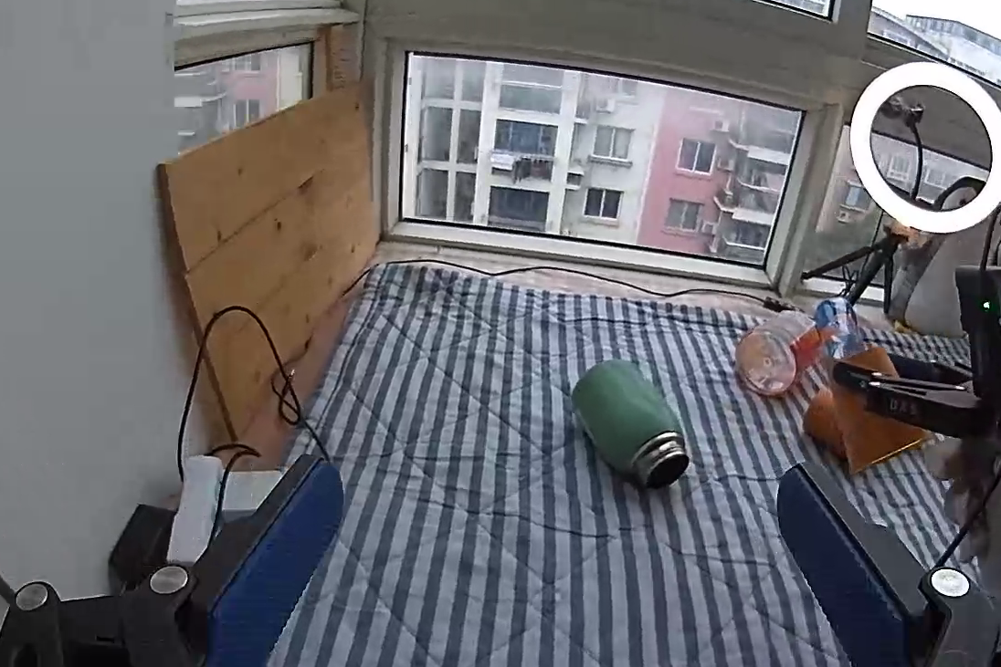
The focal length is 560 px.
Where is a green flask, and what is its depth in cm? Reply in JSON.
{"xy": [626, 415], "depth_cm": 50.2}
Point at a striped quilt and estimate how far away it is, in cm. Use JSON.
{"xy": [524, 650], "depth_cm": 33.9}
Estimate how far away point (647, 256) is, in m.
0.945
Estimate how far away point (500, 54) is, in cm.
77.0
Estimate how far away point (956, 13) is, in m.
0.704
